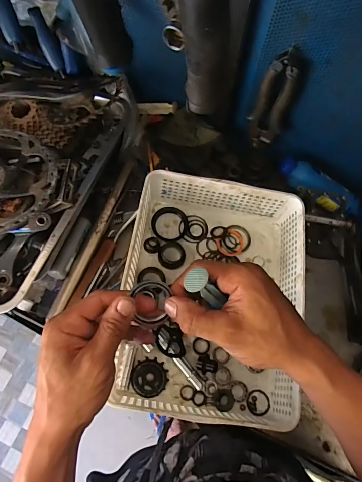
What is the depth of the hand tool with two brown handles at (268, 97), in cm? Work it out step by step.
Edges: (294, 47), (255, 147)
Physical size ~ 16.0 cm
Size in pixels = sqrt((294 - 255)**2 + (147 - 47)**2) = 107 px
Focal length ~ 350 px
Depth = focal length * physical size / size in pixels = 350 * 16.0 / 107 = 52.3 cm
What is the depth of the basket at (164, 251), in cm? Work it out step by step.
Edges: (205, 178), (205, 423)
Physical size ~ 36.3 cm
Size in pixels = 423 - 178 = 245 px
Depth = focal length * physical size / size in pixels = 350 * 36.3 / 245 = 51.9 cm
